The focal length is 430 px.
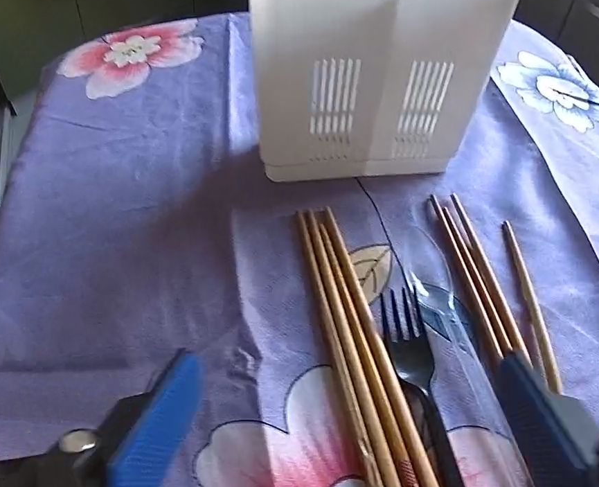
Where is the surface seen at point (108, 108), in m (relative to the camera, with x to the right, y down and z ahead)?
(-0.172, -0.118, 0.338)

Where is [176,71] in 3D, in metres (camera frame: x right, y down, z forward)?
(-0.119, -0.161, 0.368)

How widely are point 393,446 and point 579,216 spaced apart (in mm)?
221

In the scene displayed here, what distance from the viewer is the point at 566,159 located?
0.309 metres

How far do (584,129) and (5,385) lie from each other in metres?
0.510

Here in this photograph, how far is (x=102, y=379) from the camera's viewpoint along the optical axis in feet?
0.674

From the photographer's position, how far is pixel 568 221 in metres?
0.268

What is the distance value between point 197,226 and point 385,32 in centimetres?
15.9

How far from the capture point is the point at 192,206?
0.892 ft

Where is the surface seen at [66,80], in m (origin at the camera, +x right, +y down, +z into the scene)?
(-0.244, -0.165, 0.370)

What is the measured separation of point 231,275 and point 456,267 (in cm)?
13.4

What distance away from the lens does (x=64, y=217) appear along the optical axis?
26.8cm

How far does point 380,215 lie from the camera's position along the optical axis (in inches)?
10.59

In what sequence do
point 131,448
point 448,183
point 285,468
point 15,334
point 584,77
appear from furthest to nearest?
point 584,77 > point 448,183 > point 15,334 > point 285,468 > point 131,448

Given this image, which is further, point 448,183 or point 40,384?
point 448,183

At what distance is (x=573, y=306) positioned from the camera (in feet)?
0.754

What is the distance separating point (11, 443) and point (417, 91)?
1.006 feet

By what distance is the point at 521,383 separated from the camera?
9.2 centimetres

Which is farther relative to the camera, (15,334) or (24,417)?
(15,334)

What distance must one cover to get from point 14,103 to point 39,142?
159.7cm

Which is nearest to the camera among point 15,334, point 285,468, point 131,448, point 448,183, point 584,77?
point 131,448

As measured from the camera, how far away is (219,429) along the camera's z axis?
0.193 m
